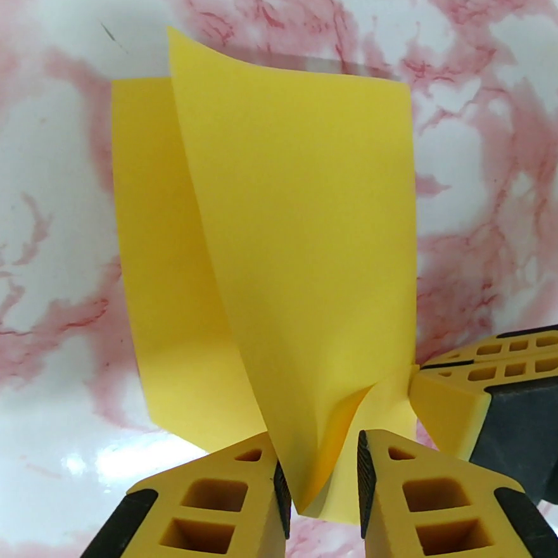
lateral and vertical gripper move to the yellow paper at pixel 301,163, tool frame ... 0.2 cm to the right, 4.8 cm up.
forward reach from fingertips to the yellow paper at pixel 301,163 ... 5.0 cm.
